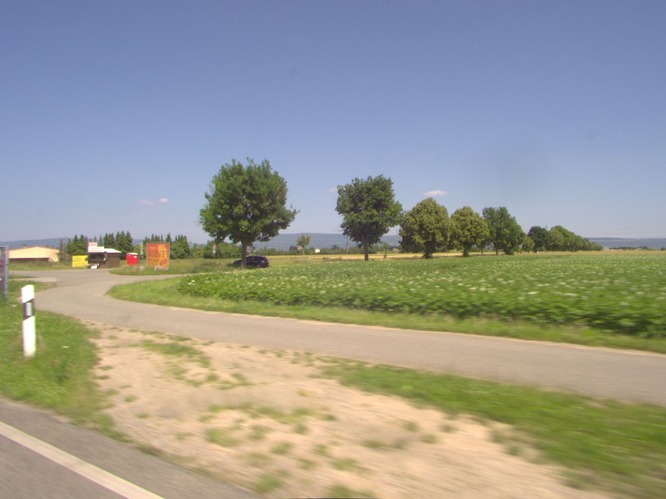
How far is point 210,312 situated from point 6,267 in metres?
7.18

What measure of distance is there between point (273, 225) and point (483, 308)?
36.0 meters

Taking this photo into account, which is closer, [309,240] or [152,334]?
[152,334]

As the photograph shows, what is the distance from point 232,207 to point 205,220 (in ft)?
11.1

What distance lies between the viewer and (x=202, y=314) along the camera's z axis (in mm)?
11578

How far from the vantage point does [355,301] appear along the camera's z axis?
1211 centimetres

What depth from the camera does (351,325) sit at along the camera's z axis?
953cm

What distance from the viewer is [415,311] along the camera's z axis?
10.4 m

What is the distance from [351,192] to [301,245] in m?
10.7

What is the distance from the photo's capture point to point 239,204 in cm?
4104

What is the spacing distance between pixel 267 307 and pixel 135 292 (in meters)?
10.5

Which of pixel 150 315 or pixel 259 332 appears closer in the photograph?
pixel 259 332

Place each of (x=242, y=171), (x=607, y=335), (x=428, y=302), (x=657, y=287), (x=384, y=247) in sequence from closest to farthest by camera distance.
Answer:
1. (x=607, y=335)
2. (x=428, y=302)
3. (x=657, y=287)
4. (x=242, y=171)
5. (x=384, y=247)

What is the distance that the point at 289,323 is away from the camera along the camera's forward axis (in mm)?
9864

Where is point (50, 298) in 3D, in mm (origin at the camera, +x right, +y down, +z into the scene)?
(-11737, 1963, 16833)

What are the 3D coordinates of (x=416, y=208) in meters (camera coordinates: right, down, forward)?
(15.45, -7.47, 76.54)

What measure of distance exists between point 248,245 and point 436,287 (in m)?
37.7

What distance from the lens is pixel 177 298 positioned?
1562cm

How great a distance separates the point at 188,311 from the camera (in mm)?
12334

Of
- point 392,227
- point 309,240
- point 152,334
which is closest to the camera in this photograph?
point 152,334

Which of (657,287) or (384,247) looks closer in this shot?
(657,287)

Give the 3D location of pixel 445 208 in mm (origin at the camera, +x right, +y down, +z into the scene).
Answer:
(21179, -7444, 77531)

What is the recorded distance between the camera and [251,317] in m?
10.9
